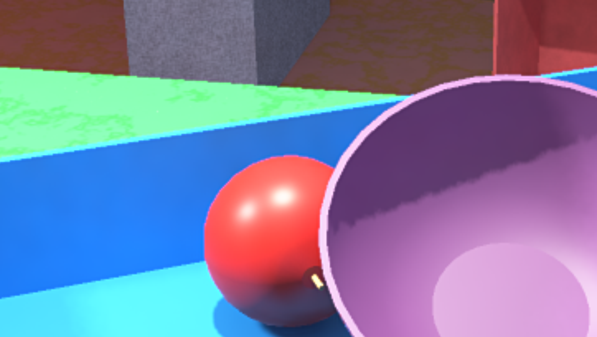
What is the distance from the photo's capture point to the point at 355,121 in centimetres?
75.8

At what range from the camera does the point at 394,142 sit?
2.099 feet

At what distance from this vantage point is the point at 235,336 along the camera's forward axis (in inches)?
27.42

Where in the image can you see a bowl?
(528, 255)

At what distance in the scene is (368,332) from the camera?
603mm

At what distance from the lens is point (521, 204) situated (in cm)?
66.4
